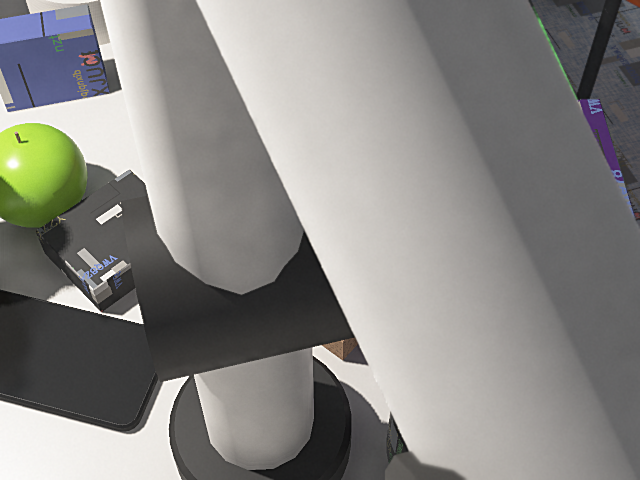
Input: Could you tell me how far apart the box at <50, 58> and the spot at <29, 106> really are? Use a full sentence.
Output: The distance of the box at <50, 58> from the spot at <29, 106> is about 5.5 cm.
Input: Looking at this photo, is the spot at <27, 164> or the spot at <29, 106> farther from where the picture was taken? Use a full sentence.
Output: For the spot at <27, 164> versus the spot at <29, 106>, the deeper object is the spot at <29, 106>.
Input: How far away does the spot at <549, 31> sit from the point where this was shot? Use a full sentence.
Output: From the viewpoint of this photo, the spot at <549, 31> is 223.0 cm away.
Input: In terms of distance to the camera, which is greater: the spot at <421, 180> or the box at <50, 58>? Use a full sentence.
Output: Comparing the box at <50, 58> and the spot at <421, 180>, the more distant object is the box at <50, 58>.
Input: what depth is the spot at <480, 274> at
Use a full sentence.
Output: The range from the camera to the spot at <480, 274> is 17.3 cm.
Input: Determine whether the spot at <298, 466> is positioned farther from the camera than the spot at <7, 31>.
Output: No
